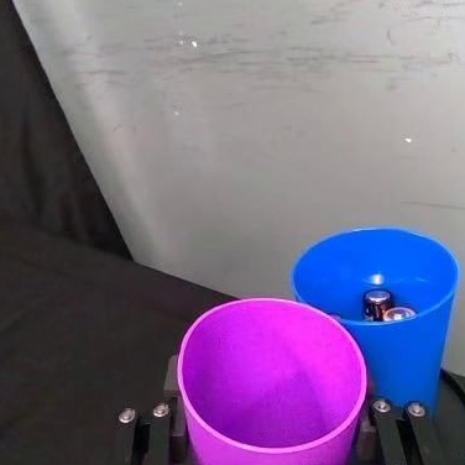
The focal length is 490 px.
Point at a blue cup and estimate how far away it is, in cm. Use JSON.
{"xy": [401, 261], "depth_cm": 22.2}
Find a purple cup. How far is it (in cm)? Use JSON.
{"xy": [272, 375], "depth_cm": 16.4}
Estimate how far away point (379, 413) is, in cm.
13.7
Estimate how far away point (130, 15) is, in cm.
79.4
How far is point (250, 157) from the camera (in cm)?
79.3
